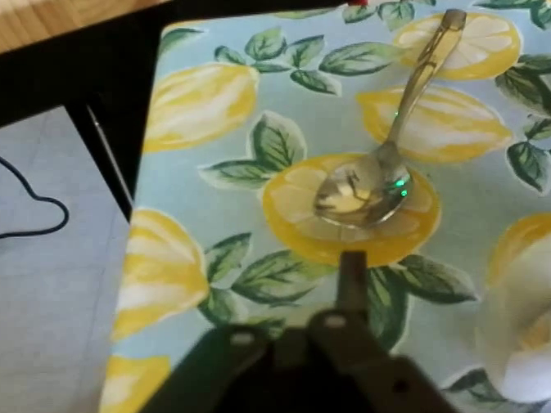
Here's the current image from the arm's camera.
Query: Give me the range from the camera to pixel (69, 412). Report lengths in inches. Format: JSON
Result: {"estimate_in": 40.4}
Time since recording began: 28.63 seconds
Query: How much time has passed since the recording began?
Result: 28.63 seconds have passed since the recording began.
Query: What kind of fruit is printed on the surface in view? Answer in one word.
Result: Lemons
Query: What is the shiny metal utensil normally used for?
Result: Eating or stirring food
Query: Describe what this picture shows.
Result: A shiny metal spoon lies on a light blue surface printed with yellow fruit and green leaves, with a dark gripper at the bottom and part of a pale rounded object at the right edge.
